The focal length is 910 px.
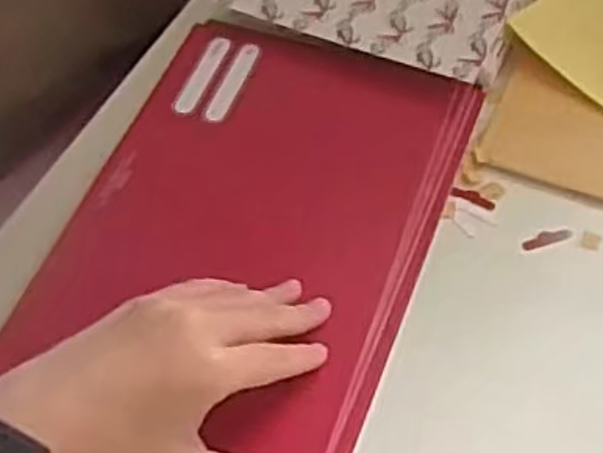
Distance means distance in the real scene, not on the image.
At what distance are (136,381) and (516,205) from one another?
24.0cm

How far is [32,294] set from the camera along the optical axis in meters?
0.482

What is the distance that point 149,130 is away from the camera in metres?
0.538

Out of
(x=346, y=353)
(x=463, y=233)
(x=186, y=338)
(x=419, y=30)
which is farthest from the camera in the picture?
(x=419, y=30)

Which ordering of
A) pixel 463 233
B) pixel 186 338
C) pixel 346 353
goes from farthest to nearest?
1. pixel 463 233
2. pixel 346 353
3. pixel 186 338

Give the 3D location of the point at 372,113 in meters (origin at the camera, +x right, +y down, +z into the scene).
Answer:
(0.041, -0.066, 0.525)

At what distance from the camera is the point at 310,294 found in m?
0.463

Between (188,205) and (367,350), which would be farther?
(188,205)

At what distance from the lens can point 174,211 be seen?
505 millimetres

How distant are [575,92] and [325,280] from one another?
0.201 meters

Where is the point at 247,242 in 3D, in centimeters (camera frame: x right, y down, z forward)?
(-2.8, 0.9, 48.9)

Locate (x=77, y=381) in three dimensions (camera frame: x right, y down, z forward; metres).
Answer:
(-0.088, 0.061, 0.371)

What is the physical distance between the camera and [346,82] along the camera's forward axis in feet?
1.769

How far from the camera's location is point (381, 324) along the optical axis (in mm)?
458

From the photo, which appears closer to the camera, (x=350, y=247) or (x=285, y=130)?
(x=350, y=247)

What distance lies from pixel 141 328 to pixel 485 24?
288mm

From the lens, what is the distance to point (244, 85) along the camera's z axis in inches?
21.74

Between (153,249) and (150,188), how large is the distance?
42 mm

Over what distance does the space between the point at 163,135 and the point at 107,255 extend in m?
0.084

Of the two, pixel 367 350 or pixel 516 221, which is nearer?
pixel 367 350

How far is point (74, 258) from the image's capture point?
490 millimetres

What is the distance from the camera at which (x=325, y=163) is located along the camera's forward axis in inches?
20.23

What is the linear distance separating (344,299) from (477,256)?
0.082 meters
